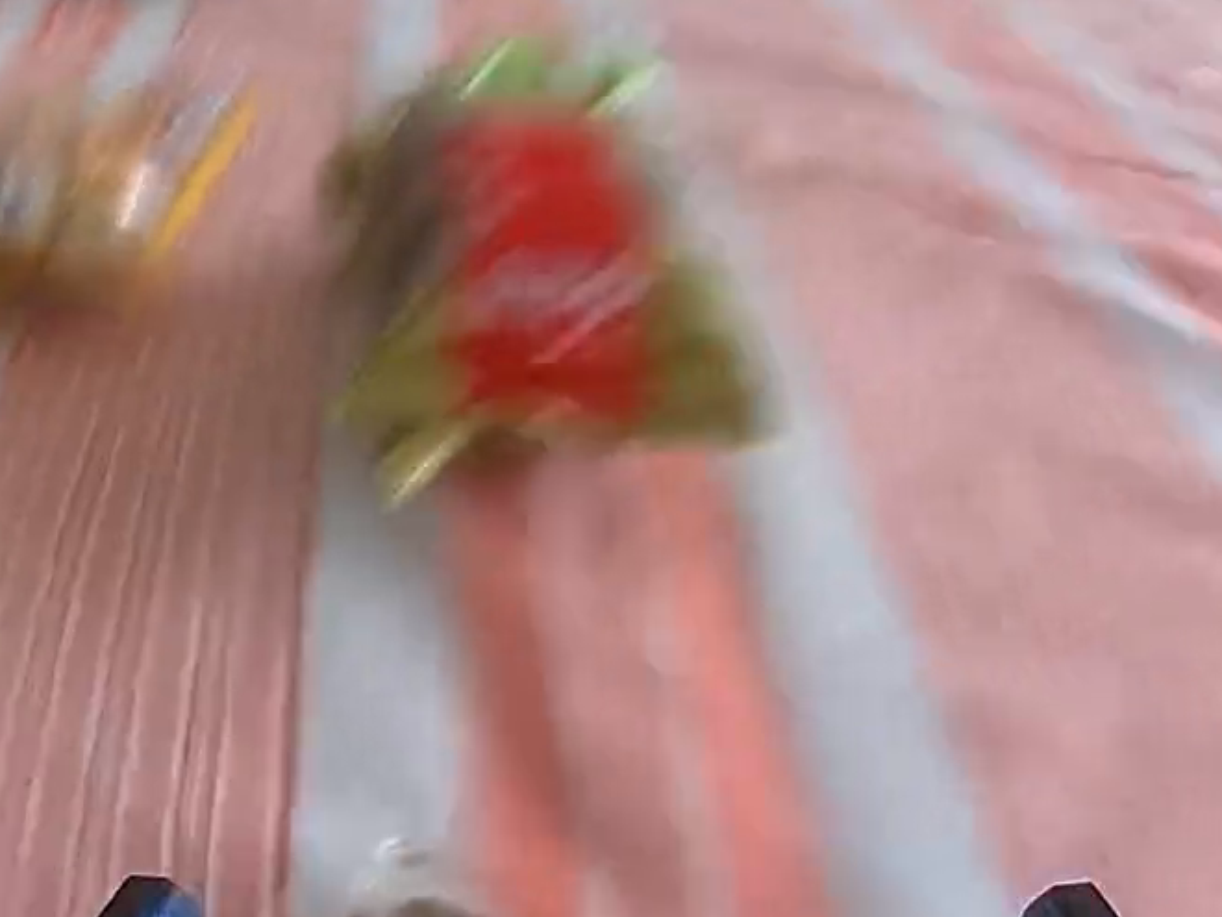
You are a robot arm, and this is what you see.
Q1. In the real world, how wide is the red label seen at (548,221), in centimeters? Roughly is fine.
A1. That'd be about 3 centimeters.

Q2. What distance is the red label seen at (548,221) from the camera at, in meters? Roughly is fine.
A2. Looks like 0.19 meters.

